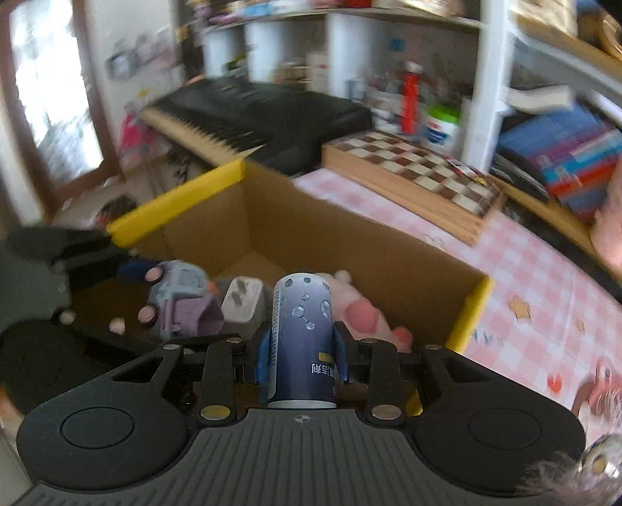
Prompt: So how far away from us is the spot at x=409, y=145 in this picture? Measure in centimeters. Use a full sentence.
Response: The distance between the lens and the spot at x=409, y=145 is 45.6 centimeters.

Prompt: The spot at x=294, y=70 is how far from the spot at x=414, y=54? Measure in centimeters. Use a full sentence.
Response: The segment joining the spot at x=414, y=54 and the spot at x=294, y=70 has a length of 38.5 centimeters.

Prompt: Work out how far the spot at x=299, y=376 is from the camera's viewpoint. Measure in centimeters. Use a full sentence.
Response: The distance between the lens and the spot at x=299, y=376 is 10.6 centimeters.

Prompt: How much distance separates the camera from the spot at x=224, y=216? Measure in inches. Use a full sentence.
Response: From where the picture was taken, the spot at x=224, y=216 is about 10.8 inches away.

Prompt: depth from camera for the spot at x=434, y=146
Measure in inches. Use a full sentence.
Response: In camera coordinates, the spot at x=434, y=146 has a depth of 20.1 inches.

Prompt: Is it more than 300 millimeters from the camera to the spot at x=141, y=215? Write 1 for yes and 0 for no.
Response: 0

